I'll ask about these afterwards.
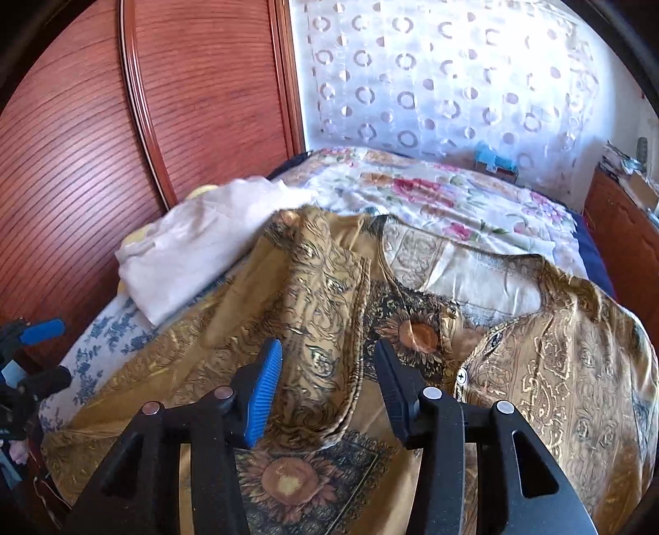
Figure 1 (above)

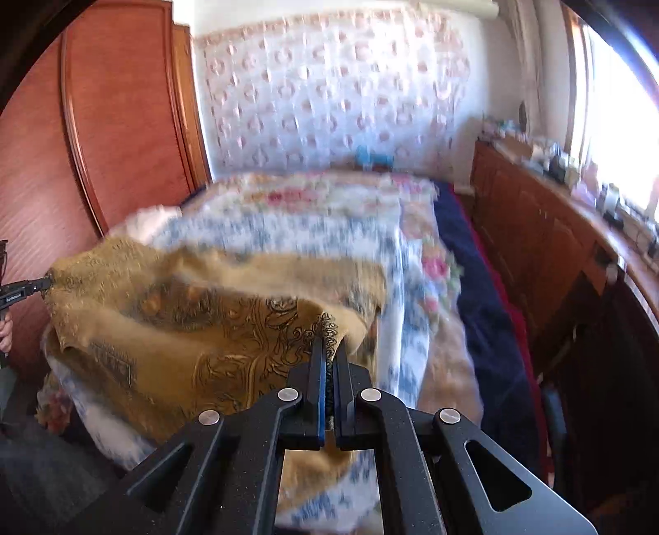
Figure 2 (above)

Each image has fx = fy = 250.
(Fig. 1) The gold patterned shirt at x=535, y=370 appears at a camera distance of 12.3 centimetres.
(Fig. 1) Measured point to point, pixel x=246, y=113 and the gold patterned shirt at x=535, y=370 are 110.0 centimetres apart.
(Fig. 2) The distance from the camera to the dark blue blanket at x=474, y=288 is 69.1 centimetres.
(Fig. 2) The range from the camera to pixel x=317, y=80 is 156.0 centimetres.
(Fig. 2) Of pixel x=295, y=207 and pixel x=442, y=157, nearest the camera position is pixel x=295, y=207.
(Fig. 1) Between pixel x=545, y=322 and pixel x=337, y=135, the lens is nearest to pixel x=545, y=322.
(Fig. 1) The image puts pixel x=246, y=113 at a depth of 81.4 centimetres.
